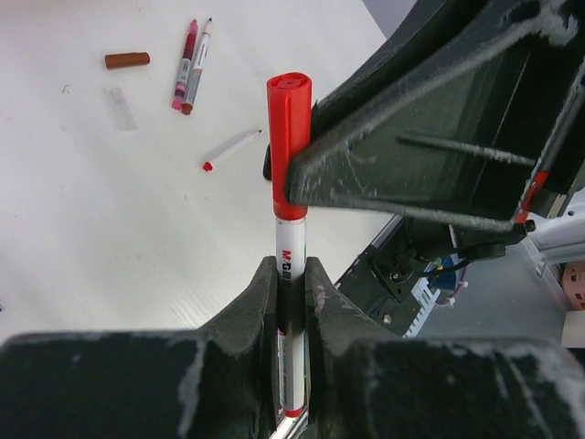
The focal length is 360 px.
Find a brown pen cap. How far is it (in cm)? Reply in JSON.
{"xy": [137, 58], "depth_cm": 34.0}
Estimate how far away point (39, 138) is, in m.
0.284
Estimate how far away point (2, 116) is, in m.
0.274
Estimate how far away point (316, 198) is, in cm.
10.0
